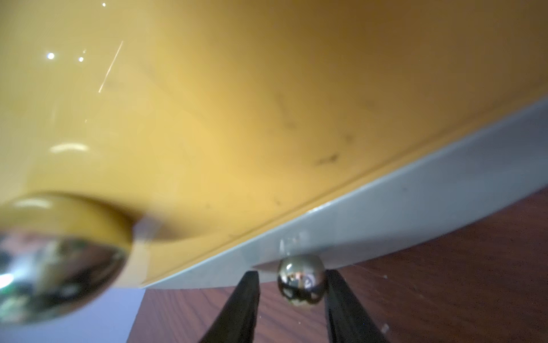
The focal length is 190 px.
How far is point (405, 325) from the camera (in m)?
0.101
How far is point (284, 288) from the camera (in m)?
0.078
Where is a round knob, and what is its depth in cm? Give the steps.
Location: (300, 281)
Opposite edges: (277, 282), (326, 278)
Apparent size = √((326 − 277)² + (282 − 278)²) = 49 px
Real size ≈ 2.0 cm
Distance from the camera = focal length × real size / apparent size = 190 × 2.0 / 49 = 7.8 cm
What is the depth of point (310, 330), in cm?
13.3
